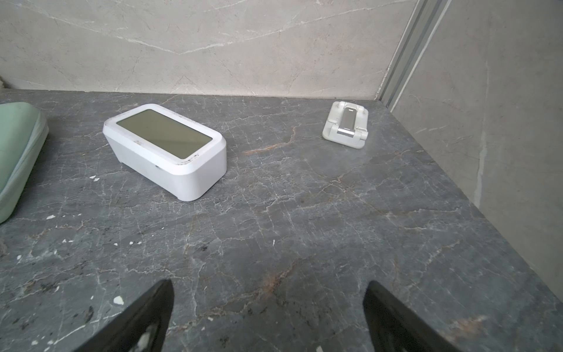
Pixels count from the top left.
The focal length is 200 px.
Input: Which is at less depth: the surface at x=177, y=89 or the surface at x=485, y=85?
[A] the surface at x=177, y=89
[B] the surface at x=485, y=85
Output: [B] the surface at x=485, y=85
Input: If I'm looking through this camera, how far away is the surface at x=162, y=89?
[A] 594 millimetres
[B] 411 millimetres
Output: [B] 411 millimetres
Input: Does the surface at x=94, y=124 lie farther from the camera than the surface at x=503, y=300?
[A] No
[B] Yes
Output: [B] Yes
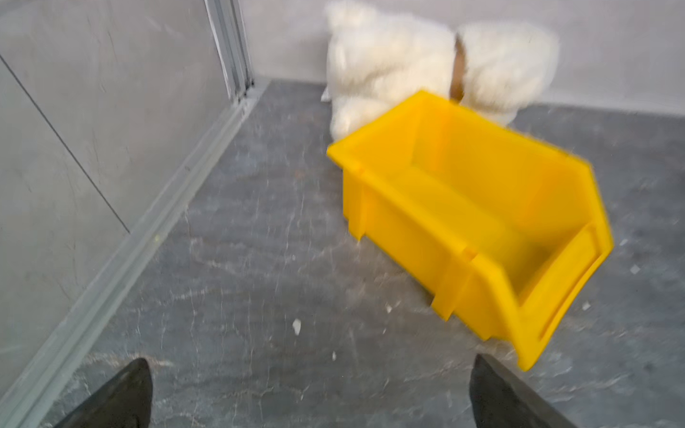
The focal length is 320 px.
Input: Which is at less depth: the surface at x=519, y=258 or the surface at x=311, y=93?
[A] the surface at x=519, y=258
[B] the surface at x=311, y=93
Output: [A] the surface at x=519, y=258
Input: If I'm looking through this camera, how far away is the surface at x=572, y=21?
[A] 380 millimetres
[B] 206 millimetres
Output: [A] 380 millimetres
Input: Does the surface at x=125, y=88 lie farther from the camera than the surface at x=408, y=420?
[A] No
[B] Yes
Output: [B] Yes
